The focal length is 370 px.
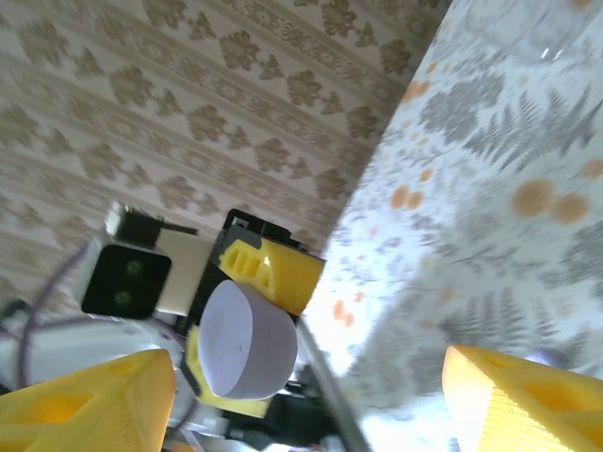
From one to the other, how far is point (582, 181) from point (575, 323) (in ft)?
0.413

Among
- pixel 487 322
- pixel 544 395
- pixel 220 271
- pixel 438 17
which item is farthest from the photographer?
pixel 438 17

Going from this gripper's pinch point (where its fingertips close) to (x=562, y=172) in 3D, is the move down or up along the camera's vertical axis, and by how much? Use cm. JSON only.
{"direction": "up", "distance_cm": 8.5}

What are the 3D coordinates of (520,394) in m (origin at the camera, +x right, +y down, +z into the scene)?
(0.039, 0.030, 0.066)

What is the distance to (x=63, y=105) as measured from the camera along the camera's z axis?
0.603m

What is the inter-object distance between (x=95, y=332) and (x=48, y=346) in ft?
0.152

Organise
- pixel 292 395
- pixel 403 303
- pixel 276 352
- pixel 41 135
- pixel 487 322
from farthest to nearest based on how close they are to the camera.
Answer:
pixel 41 135 → pixel 292 395 → pixel 403 303 → pixel 487 322 → pixel 276 352

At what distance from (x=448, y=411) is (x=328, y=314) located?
28.5 cm

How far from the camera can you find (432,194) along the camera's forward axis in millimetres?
494

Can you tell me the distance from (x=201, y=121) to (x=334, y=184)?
0.291 m

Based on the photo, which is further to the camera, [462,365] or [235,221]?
[235,221]

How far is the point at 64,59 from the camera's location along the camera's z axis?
58.6cm

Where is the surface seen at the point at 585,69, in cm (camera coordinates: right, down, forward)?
(27.9, -15.5, 36.1)

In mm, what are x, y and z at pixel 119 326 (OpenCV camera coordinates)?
(-181, 99, 358)

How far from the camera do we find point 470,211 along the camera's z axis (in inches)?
16.67

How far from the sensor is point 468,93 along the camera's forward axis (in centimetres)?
50.8

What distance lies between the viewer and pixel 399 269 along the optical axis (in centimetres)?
49.5

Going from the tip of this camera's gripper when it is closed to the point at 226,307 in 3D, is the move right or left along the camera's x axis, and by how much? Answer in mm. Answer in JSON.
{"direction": "left", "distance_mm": 34}

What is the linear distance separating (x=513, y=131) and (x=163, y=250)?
39.3 cm

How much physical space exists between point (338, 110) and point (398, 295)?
0.410m

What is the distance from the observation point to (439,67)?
59.8cm

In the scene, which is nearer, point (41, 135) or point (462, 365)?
point (462, 365)

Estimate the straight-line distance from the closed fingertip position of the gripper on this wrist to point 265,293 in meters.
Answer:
0.071

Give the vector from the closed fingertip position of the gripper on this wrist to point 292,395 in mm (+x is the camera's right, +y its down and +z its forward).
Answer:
(-18, 203, 421)

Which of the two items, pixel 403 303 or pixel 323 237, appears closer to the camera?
pixel 403 303

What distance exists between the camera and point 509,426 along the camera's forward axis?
66 mm

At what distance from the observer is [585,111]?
1.126 feet
